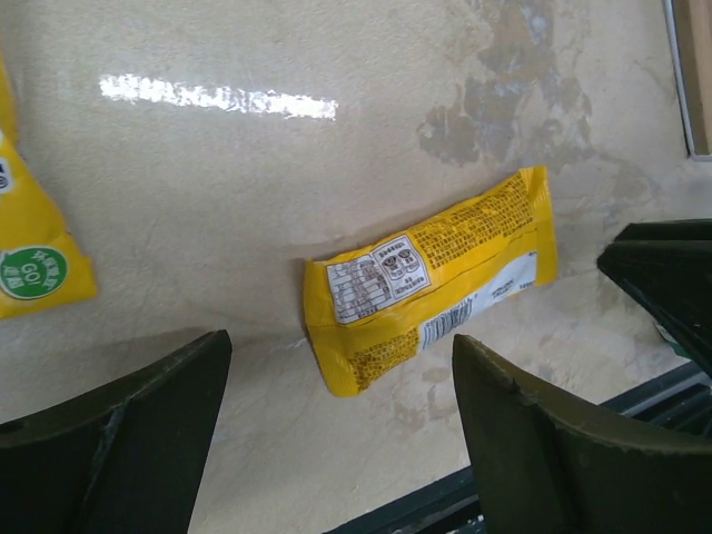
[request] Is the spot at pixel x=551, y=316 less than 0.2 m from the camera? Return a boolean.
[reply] false
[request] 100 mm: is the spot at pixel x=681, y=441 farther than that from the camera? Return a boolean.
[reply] false
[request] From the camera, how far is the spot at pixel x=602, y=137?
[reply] about 25.7 cm
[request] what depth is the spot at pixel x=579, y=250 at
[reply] about 26.8 cm
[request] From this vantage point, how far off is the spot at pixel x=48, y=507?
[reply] about 6.1 cm
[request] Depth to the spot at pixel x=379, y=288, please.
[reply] about 16.8 cm
